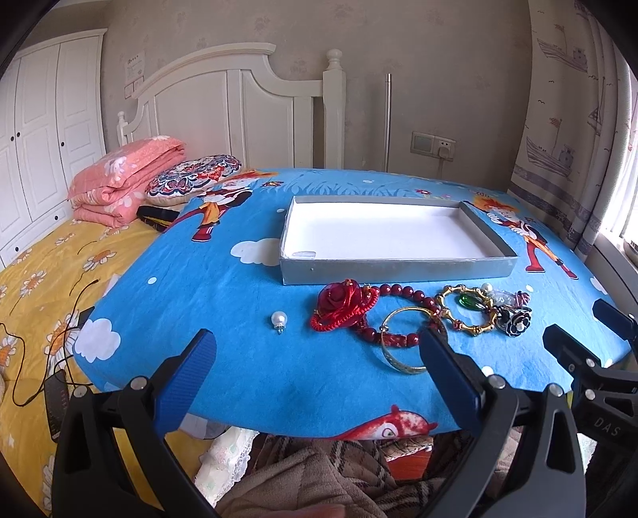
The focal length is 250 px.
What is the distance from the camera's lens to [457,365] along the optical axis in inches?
2.82

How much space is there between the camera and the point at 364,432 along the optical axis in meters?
0.13

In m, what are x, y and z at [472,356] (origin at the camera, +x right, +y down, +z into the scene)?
(0.134, 0.082, 0.173)

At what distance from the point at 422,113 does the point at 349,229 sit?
2.430 feet

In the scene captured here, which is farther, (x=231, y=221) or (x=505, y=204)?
(x=505, y=204)

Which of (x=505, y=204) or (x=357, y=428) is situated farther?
(x=505, y=204)

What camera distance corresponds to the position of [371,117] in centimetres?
81.4

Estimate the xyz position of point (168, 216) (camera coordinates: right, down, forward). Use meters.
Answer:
(-0.468, -0.145, 0.659)

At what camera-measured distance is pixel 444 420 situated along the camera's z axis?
0.13 meters

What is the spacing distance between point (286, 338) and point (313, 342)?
0.02 m

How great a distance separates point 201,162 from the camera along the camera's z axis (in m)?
0.83

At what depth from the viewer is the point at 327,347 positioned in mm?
192

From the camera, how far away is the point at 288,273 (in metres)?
0.24

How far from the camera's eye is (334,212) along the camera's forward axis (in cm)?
37.1

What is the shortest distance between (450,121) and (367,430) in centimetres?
99.0

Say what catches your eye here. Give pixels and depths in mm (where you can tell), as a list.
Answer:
- red rose cord (339, 305)
- shallow grey tray (399, 271): 243 mm
- loose pearl (278, 318): 205 mm
- gold bangle (403, 358)
- red bead bracelet (399, 293)
- yellow quilt (36, 287)

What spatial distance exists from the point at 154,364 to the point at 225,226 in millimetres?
246

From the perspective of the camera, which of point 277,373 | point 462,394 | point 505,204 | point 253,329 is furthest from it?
point 505,204
